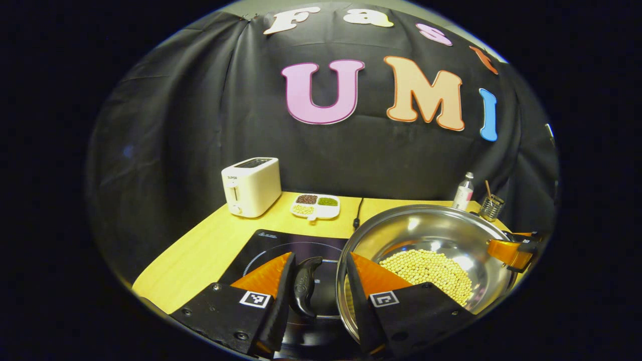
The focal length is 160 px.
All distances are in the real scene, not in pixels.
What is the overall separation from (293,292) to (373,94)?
577 mm

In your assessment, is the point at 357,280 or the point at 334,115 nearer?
the point at 357,280

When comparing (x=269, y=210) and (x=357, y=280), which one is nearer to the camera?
(x=357, y=280)

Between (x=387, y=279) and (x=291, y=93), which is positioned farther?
(x=291, y=93)

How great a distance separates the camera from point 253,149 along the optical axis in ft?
2.000

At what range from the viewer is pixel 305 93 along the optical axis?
1.589ft

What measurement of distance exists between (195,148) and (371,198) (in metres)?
0.751

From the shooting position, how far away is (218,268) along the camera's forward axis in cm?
22.6

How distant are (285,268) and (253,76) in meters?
0.735

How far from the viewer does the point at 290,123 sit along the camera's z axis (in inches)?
21.23

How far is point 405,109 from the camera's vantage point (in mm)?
423

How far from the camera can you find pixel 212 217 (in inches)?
15.93

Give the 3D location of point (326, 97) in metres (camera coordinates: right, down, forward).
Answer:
(0.020, -0.336, 0.477)

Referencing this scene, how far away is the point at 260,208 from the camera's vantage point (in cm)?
43.4

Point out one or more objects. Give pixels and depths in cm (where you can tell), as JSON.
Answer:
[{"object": "black induction cooktop", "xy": [281, 250], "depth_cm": 25.9}, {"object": "white divided dish", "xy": [316, 205], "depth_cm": 49.4}, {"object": "shiny steel pot", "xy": [426, 250]}]

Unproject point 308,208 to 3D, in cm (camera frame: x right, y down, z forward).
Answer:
(-3.8, 8.7, 48.1)

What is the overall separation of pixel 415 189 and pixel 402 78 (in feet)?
1.526

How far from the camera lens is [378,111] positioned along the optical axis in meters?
0.454
